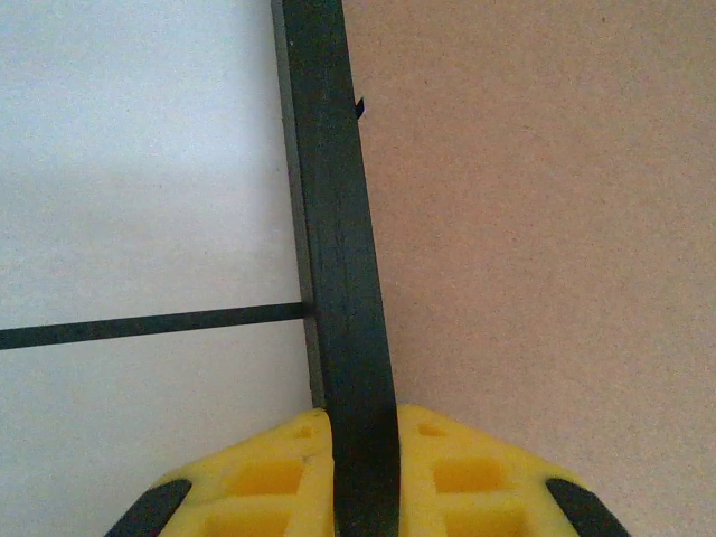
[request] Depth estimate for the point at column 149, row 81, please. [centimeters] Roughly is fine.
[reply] 11 cm
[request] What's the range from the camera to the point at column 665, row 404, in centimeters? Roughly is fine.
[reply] 13 cm
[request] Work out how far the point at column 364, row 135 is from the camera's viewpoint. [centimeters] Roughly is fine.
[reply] 12 cm
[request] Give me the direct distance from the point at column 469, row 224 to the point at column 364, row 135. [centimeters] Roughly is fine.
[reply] 4 cm
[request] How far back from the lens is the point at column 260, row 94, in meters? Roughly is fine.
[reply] 0.11 m
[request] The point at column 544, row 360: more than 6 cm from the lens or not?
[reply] Yes
